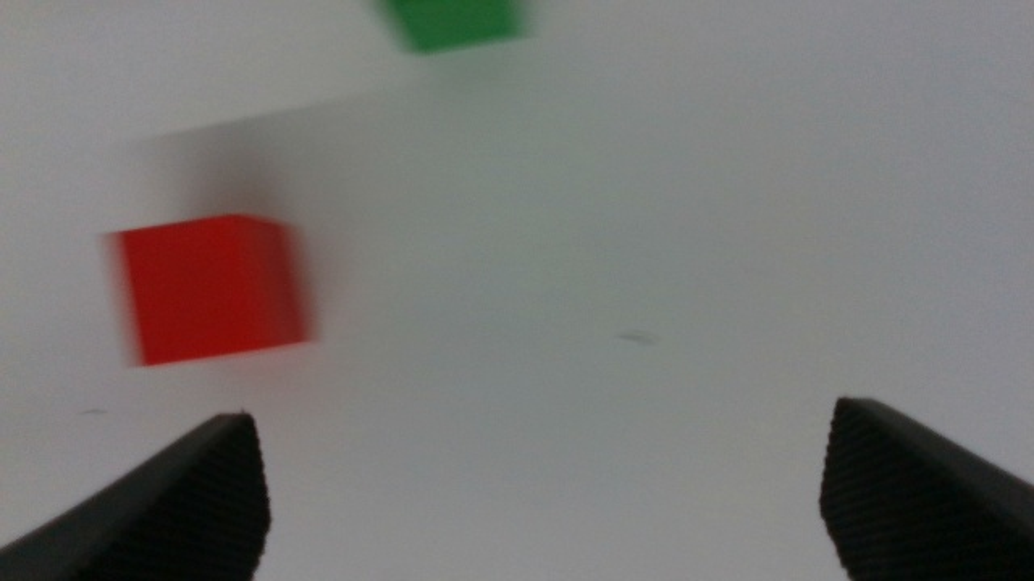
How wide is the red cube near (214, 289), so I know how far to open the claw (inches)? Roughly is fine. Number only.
2
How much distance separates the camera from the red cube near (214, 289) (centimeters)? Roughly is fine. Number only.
26
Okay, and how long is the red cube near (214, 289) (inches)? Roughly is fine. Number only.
3
